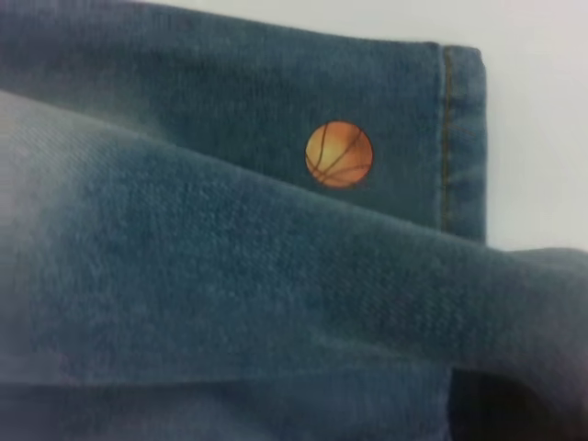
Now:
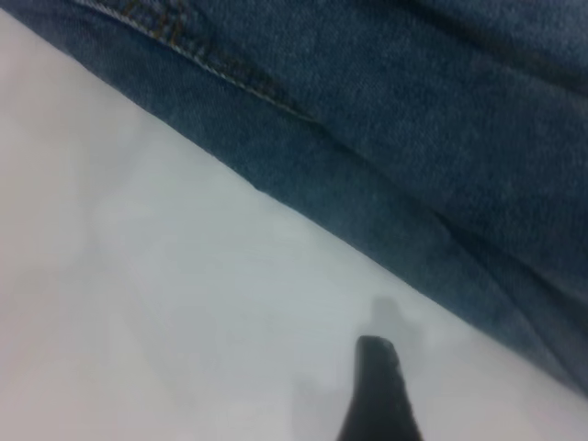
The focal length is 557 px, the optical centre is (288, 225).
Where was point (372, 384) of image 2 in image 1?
on the gripper
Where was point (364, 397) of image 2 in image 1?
on the gripper
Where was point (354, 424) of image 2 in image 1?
on the gripper
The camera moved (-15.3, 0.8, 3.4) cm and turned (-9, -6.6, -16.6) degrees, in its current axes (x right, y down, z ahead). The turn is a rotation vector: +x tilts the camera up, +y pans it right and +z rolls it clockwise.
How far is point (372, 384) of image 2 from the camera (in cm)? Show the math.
Same point in image 1: it moves with the camera, so can't triangulate
Estimated depth ≈ 10.3 cm
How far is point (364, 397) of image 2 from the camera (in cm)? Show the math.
Same point in image 1: it moves with the camera, so can't triangulate
Estimated depth ≈ 9.9 cm
